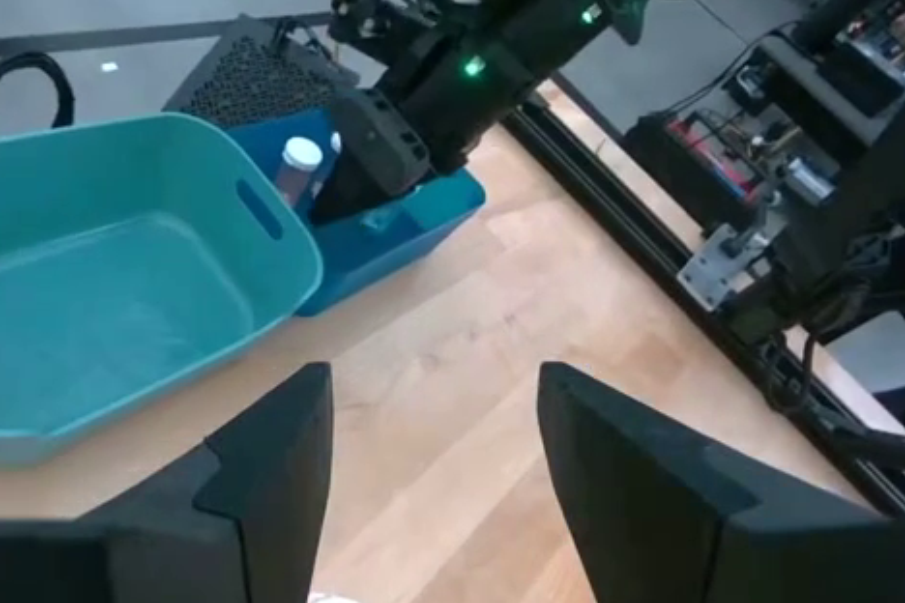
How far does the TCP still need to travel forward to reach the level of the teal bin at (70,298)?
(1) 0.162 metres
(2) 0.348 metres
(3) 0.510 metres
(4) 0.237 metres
(4) 0.237 metres

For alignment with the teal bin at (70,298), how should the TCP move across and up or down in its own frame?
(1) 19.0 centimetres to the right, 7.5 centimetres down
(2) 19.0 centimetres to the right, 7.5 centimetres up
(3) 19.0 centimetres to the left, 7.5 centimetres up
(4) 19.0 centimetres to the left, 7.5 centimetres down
(4) 19.0 centimetres to the left, 7.5 centimetres down

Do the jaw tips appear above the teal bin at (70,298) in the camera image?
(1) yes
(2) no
(2) no

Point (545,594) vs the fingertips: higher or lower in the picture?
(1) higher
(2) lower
(2) lower

